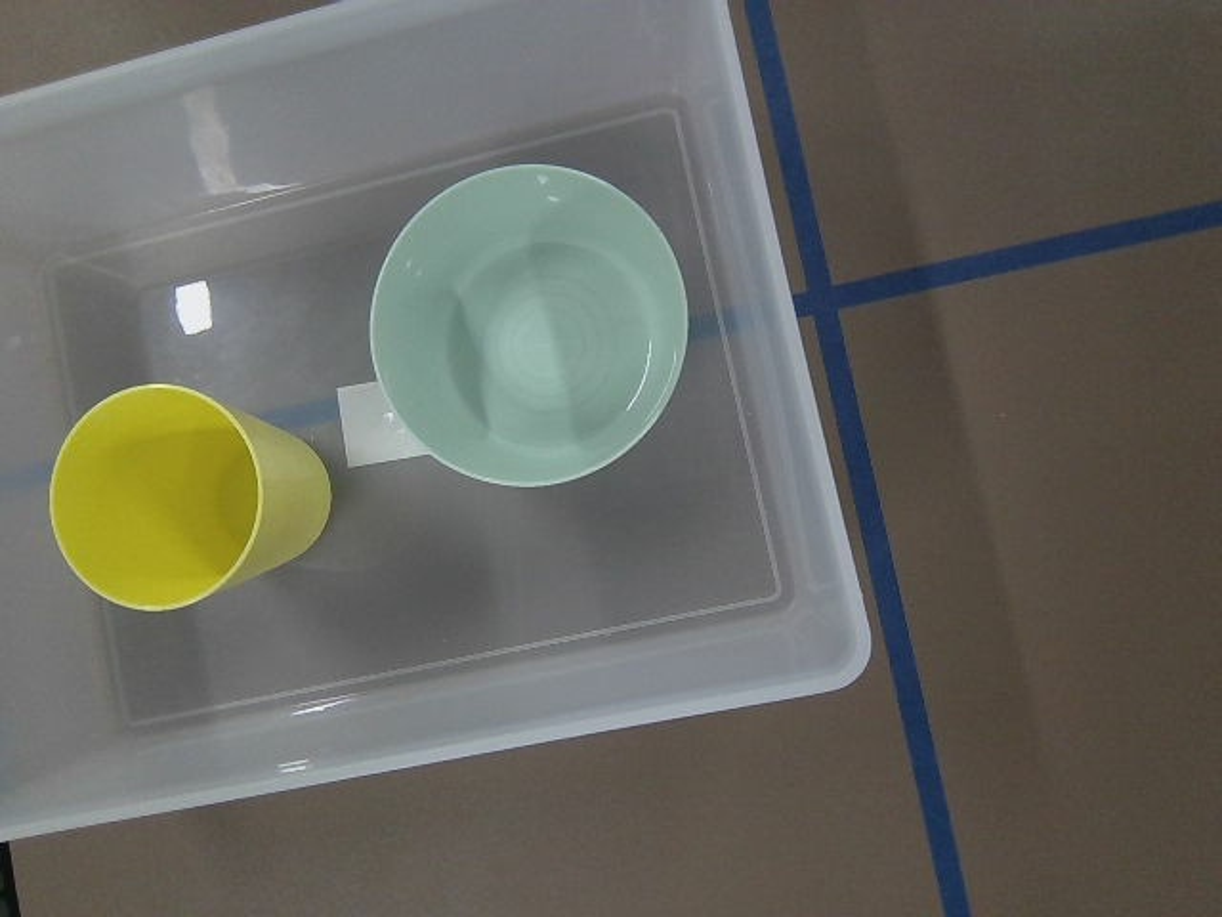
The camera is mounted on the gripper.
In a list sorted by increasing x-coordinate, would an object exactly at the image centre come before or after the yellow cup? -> after
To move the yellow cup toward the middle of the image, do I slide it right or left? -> right
